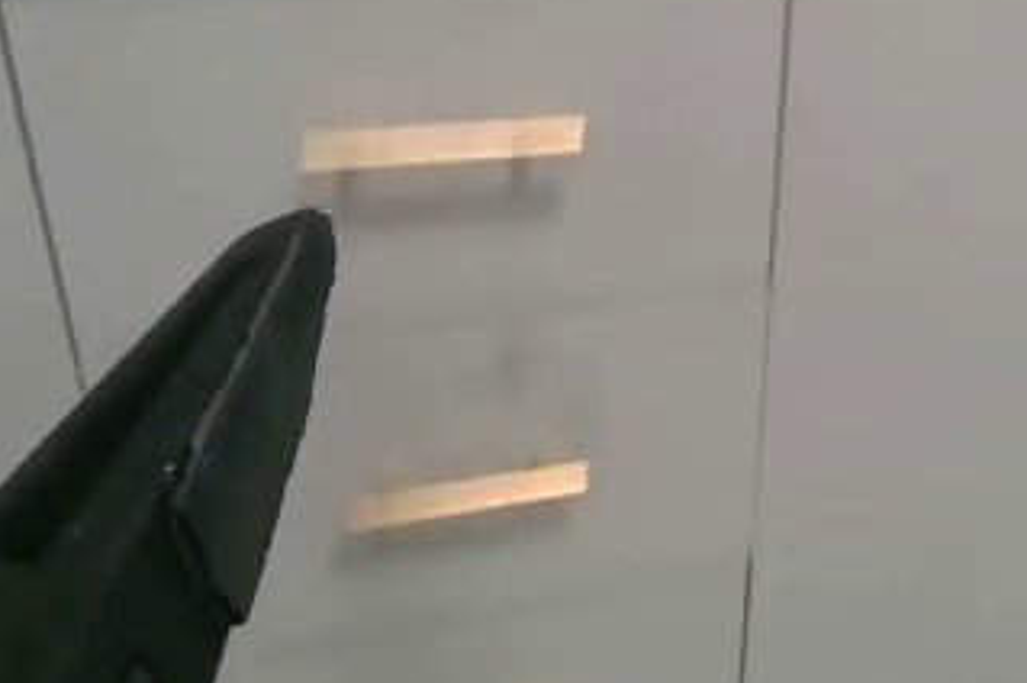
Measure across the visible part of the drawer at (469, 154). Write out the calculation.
Actual size ≈ 41.5 cm
Edges: (37, 156), (774, 153)
Apparent size = √((774 − 37)² + (156 − 153)²) = 737 px
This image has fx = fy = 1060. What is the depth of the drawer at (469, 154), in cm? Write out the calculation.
Distance = focal length × actual size / apparent size = 1060 × 41.5 / 737 = 59.7 cm
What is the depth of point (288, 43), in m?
0.558
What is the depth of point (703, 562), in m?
0.793
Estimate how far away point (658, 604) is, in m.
0.795
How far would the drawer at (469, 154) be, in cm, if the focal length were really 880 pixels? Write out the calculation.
Distance = focal length × actual size / apparent size = 880 × 41.5 / 737 = 49.6 cm
